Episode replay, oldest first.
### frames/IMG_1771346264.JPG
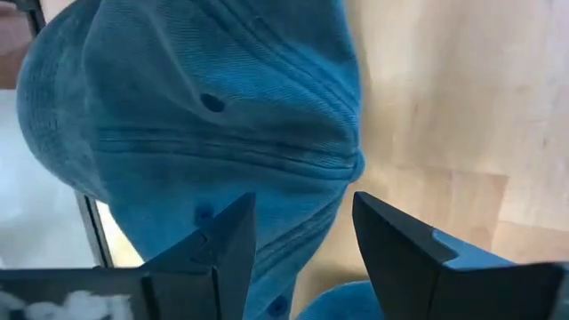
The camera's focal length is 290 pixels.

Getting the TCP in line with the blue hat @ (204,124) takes 45 millimetres to the left and 26 millimetres up.
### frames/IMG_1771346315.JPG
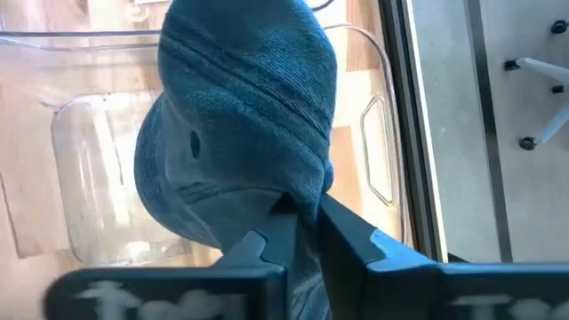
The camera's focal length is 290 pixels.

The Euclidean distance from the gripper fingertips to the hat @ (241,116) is 43 millimetres.
